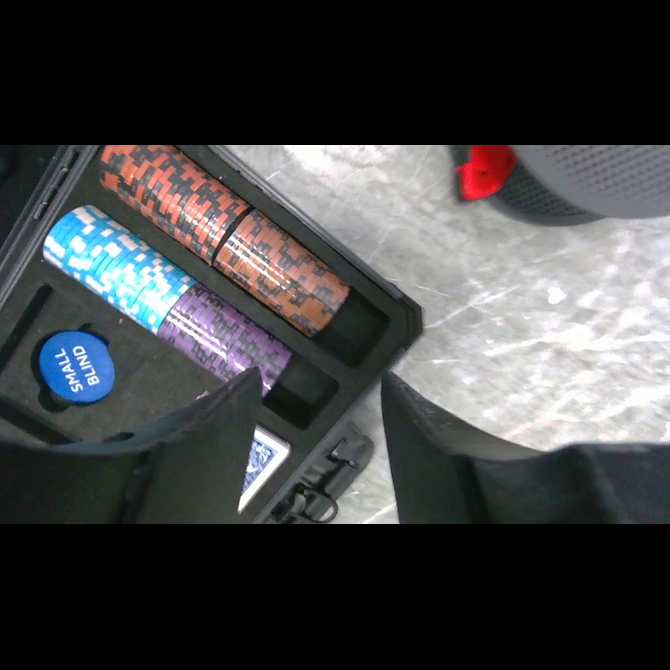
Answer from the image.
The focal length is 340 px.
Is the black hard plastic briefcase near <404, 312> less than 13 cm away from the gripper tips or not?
Yes

